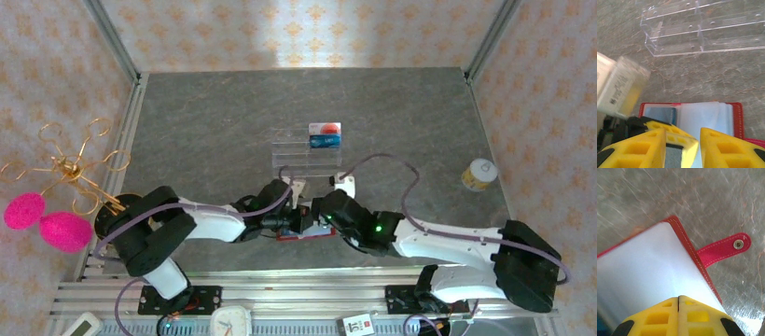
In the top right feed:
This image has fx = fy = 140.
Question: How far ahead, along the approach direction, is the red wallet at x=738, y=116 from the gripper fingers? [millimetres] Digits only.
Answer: 64

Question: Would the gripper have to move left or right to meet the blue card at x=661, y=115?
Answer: left

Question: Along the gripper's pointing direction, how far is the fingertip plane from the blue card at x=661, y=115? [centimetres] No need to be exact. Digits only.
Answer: 10

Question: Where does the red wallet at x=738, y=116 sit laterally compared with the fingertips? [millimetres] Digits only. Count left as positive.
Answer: -68

